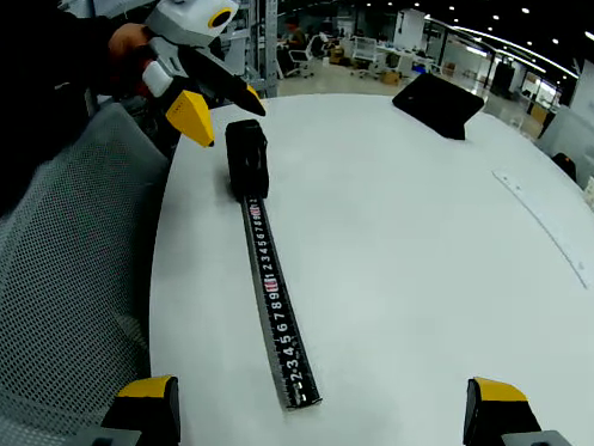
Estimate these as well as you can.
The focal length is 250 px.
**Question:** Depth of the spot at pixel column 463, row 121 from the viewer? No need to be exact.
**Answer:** Around 45 cm.

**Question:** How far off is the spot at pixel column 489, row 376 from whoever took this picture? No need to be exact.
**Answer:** I'd estimate 14 cm.

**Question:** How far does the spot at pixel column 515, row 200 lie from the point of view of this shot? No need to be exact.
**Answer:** Somewhere near 33 cm.

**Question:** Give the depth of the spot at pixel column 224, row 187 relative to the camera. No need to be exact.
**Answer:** I'd estimate 33 cm.

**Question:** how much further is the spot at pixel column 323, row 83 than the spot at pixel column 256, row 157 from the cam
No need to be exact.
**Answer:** 255 cm.

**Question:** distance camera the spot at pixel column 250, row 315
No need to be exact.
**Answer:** 20 cm, roughly.

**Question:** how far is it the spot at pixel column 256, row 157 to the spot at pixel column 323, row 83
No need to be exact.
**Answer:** I'd say 309 cm.

